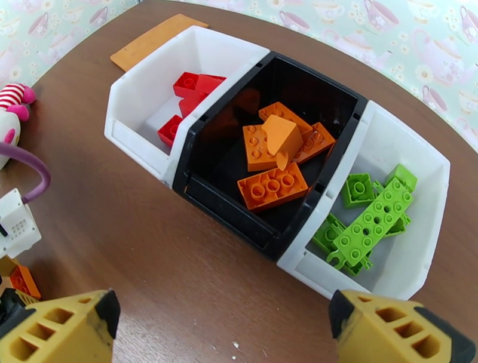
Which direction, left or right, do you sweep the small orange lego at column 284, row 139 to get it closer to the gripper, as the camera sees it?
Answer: Left
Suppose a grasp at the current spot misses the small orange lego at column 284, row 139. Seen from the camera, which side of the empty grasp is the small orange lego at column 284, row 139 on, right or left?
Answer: Right
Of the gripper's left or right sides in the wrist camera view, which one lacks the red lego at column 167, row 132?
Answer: Right
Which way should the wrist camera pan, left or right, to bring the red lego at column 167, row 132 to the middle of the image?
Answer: Left
